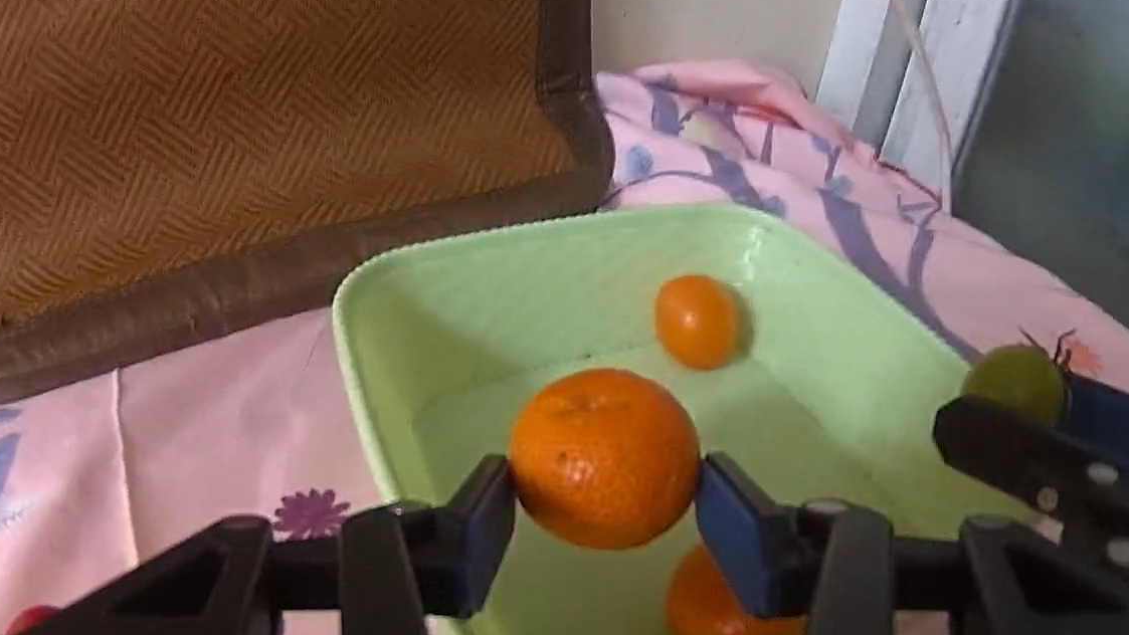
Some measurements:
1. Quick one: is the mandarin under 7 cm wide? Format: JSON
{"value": true}
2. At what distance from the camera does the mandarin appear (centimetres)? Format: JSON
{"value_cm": 13.2}
